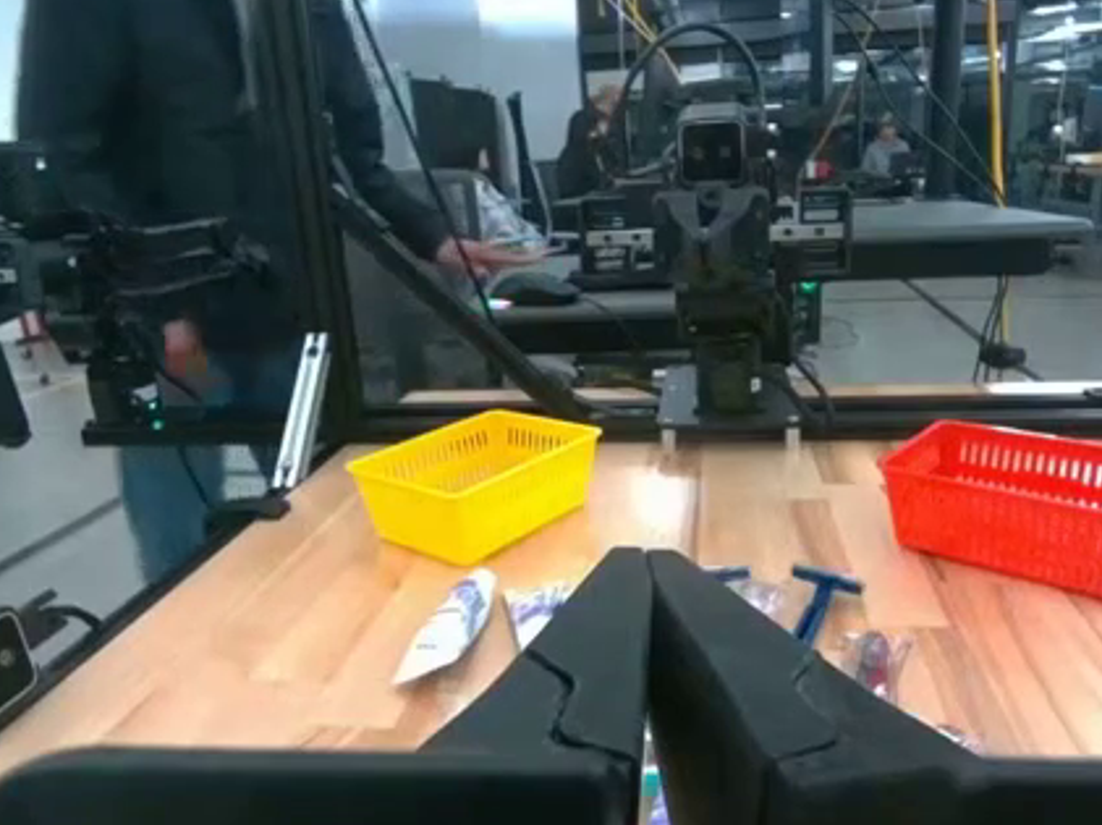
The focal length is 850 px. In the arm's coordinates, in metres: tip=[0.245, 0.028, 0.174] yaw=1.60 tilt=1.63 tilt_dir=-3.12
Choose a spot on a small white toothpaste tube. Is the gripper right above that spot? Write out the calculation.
Small white toothpaste tube: pixel (454, 627)
Going straight down, the gripper lands: below the image
Gap right in the image ≈ -0.084 m
Gap up in the image ≈ 0.295 m
Image right, in the arm's axes = (cos(yaw), sin(yaw)) = (cos(1.60), sin(1.60)) = (-0.029, 1.000)
Image up, in the arm's axes = (-sin(yaw), cos(yaw)) = (-1.000, -0.029)
Move = gap right × image right + gap up × image up = -0.084 × (-0.029, 1.000) + 0.295 × (-1.000, -0.029) = (-0.293, -0.093) m
Goal = tip + move = (0.245, 0.028) + (-0.293, -0.093) = (-0.048, -0.065) m
Distance to move = √((-0.293)² + (-0.093)²) = 0.307 m
Lined up (within 0.02 m)? 0.307 ≥ 0.02, so no
